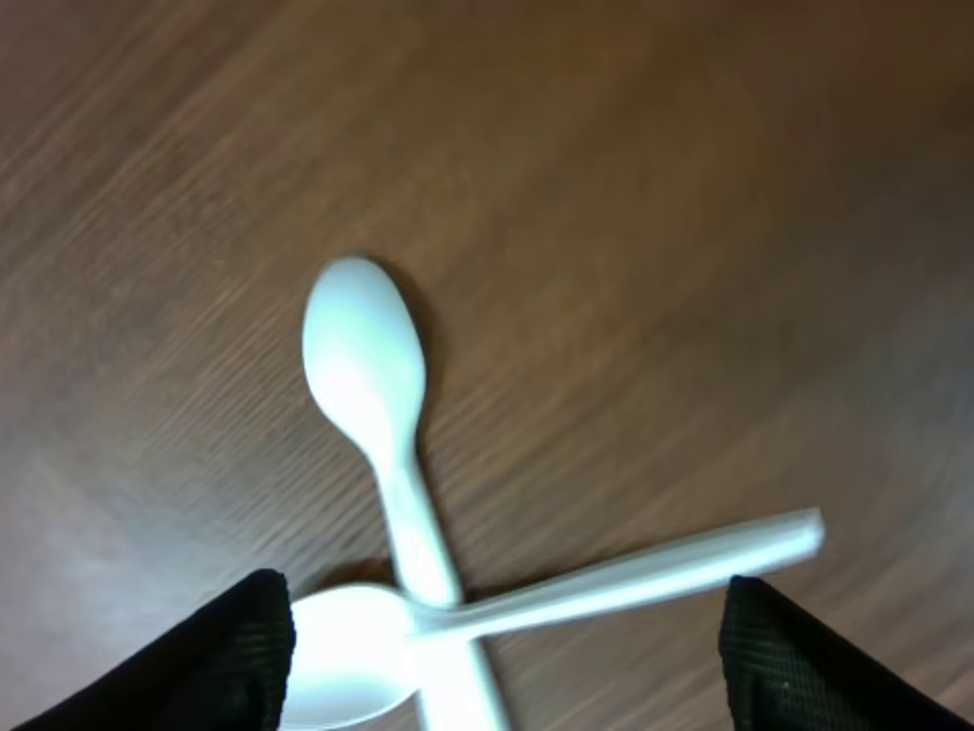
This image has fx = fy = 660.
1. Along the line the hand is pointing, how far ahead of the fingertips does the white spoon at column 370, row 632 lie, in cm?
6.6
2. How far left or right should I steer the arm to line up with the white spoon at column 370, row 632, in cm? Count right as positive.
-3.9
3. The white spoon at column 370, row 632: how far above or below the gripper axis, as the wrist camera sees it, in cm? Use signs: + is up.
-7.6
